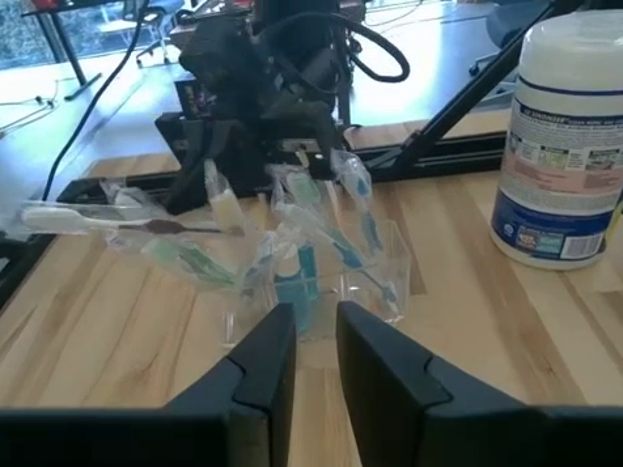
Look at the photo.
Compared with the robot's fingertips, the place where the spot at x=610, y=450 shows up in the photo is lower.
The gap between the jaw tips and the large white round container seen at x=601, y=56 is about 32.5 cm.
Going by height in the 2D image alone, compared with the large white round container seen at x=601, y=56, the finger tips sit lower.
